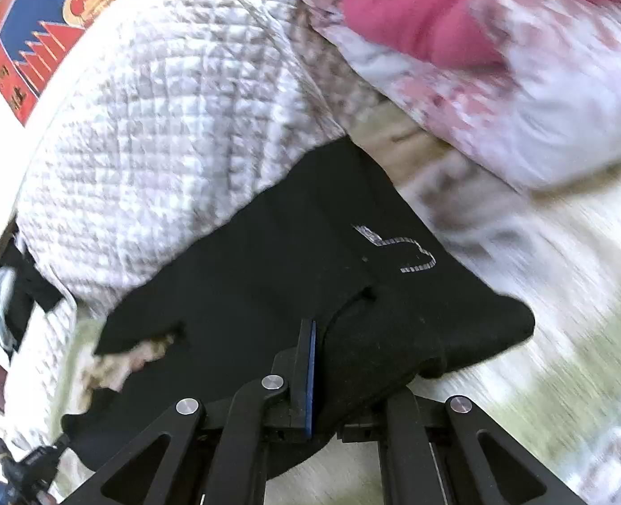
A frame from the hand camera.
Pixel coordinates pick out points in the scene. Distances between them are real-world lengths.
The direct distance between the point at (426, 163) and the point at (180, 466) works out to 30 cm.
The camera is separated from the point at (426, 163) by 26 cm.
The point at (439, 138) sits 28 cm from the camera.
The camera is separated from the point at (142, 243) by 49 cm.
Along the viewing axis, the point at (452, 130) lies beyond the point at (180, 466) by 18 cm.
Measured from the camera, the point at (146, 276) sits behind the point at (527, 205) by 38 cm.
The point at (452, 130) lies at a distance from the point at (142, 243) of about 56 cm.
